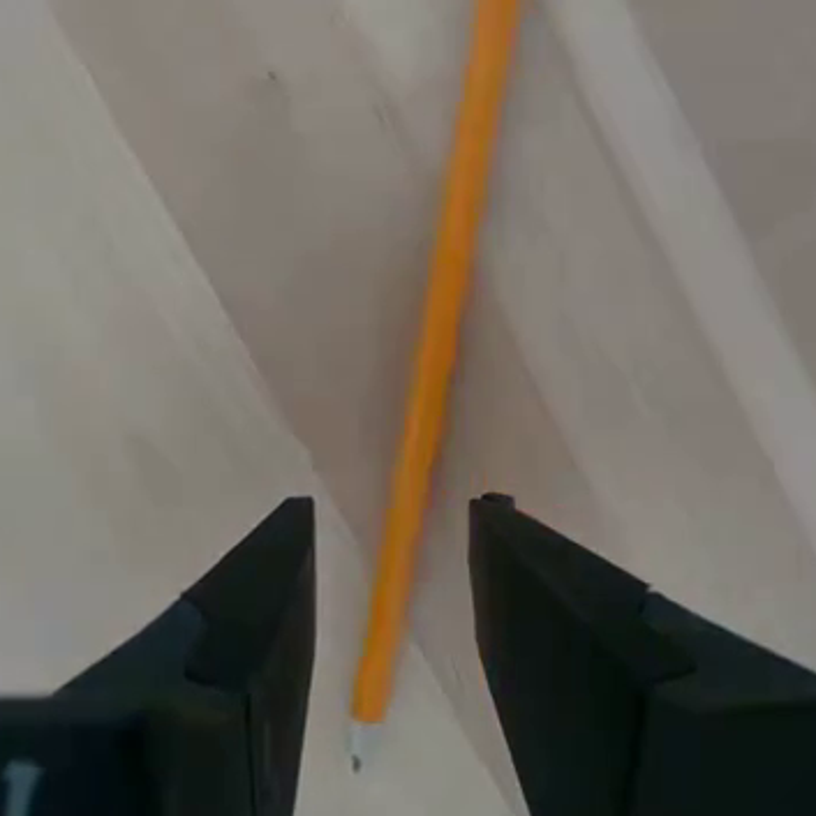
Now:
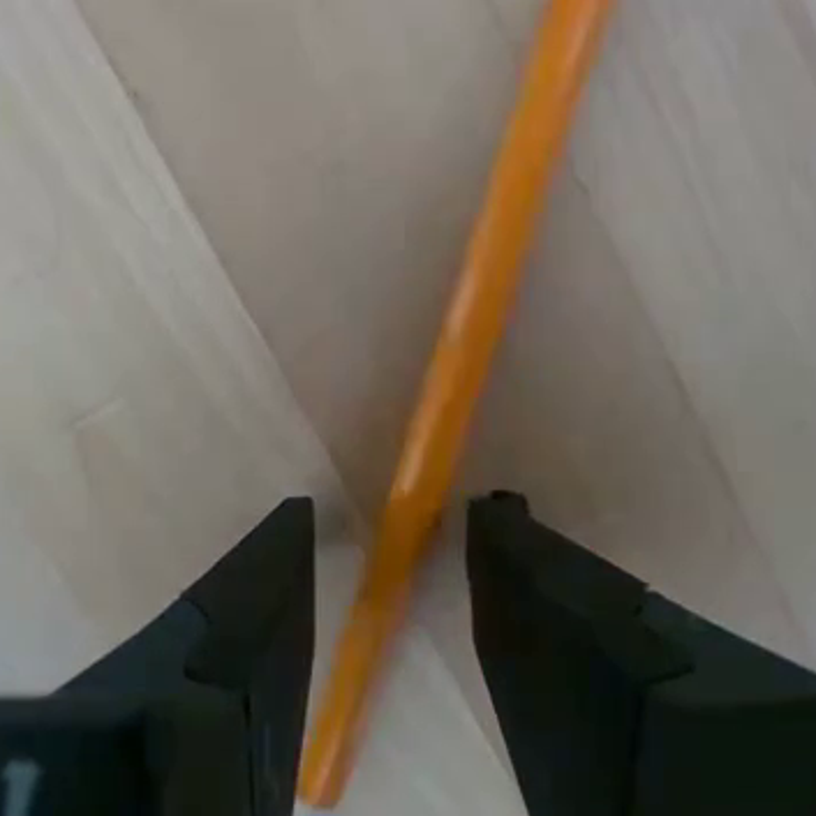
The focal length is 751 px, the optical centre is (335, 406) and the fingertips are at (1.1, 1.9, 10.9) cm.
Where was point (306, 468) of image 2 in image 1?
[298, 476]
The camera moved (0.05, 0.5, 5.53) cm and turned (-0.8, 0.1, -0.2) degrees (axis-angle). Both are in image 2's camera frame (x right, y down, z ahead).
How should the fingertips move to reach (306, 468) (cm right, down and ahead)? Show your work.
Match in image 1: (298, 476)
Lens distortion: too large to triangulate
Depth by eye: about 10.8 cm
Right of the camera = (x - centre x) * depth / focal length = (306 - 335) * 10.8 / 751 = -0.4 cm
Down from the camera = (y - centre y) * depth / focal length = (468 - 406) * 10.8 / 751 = 0.9 cm
From the fingertips = (right, down, depth) - fingertips = (-0.4, 0.9, 10.8) - (1.1, 1.9, 10.9) = (-1.5, -1.0, -0.1) cm
Between the fingers? yes
